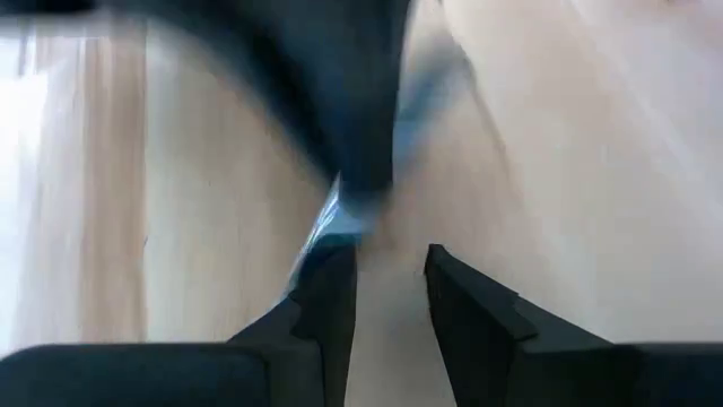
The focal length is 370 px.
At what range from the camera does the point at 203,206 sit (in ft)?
0.403

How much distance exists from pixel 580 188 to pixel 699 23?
7.8 cm

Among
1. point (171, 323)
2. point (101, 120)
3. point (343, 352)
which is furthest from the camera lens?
point (101, 120)

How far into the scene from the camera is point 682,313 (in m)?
0.101

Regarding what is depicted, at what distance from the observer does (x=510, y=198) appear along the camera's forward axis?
4.53 inches

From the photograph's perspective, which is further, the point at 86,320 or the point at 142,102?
the point at 142,102

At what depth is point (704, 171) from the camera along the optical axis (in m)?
0.112

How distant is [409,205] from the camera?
117 millimetres

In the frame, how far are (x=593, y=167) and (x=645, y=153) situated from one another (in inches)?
0.68

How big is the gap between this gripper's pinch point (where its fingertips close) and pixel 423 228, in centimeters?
1.5

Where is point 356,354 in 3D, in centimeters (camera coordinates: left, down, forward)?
(0.2, 4.2, 10.4)

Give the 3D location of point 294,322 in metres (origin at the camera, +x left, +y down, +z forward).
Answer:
(0.012, 0.020, 0.063)

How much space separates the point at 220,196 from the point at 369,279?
58 mm

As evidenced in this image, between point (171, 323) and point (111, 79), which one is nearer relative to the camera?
point (171, 323)

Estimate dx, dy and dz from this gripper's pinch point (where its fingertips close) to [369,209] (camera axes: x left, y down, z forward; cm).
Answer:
(0.8, -1.7, 0.7)

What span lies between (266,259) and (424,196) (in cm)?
5.4

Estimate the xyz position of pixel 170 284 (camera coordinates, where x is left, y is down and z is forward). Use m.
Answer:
(0.061, 0.025, 0.115)

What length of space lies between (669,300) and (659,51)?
8.5cm

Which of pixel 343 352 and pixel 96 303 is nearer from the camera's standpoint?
pixel 343 352

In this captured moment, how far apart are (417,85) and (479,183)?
0.042m

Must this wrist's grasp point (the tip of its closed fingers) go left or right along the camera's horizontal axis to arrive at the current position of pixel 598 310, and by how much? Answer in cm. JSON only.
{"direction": "right", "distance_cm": 5.6}

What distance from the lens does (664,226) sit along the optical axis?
0.354 ft

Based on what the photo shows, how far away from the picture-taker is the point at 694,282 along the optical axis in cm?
10.3

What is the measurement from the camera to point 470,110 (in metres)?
0.126

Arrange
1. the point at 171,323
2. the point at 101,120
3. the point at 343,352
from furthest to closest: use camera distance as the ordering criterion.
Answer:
the point at 101,120 > the point at 171,323 > the point at 343,352

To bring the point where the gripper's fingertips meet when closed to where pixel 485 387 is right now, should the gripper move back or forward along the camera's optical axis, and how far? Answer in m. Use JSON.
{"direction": "back", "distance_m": 0.040}

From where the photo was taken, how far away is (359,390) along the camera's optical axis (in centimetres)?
10.1
